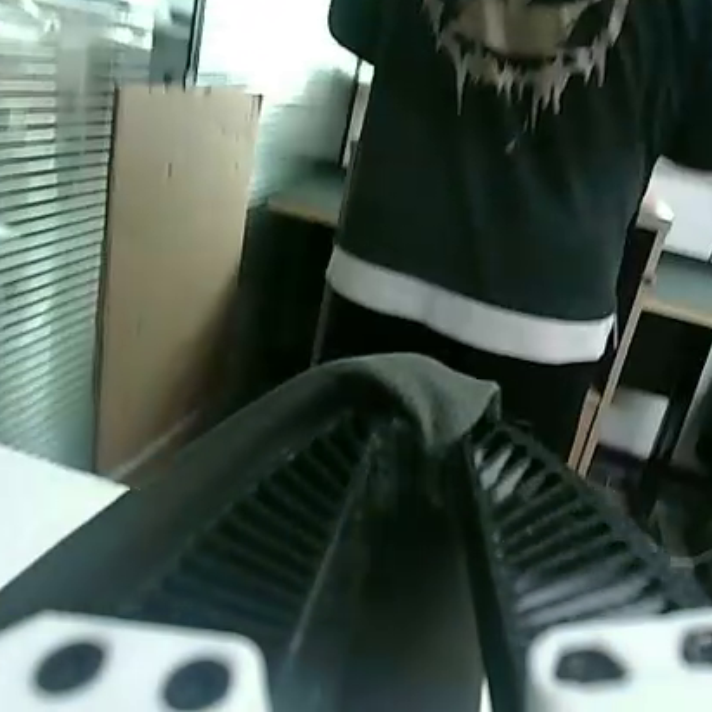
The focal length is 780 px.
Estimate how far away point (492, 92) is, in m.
0.809
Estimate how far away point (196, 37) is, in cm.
139.2
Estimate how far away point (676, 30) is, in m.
0.768
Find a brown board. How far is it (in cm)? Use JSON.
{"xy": [181, 158], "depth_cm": 152.0}
